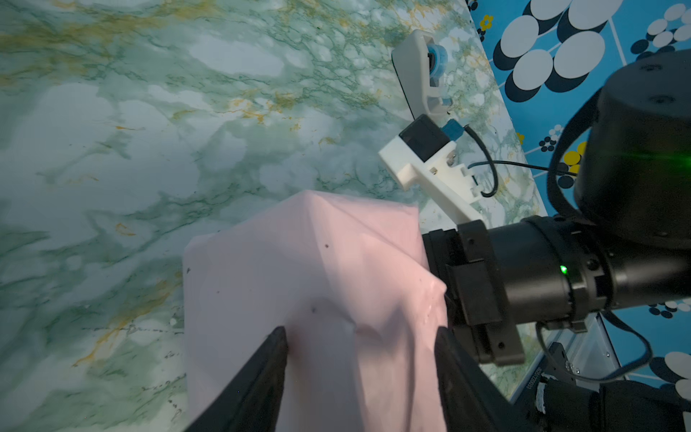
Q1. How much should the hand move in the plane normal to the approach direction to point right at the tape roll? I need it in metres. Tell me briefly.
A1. Adjust 0.113 metres to the right and 0.102 metres up.

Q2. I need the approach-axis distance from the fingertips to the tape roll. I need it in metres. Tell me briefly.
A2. 0.315 metres from the fingertips.

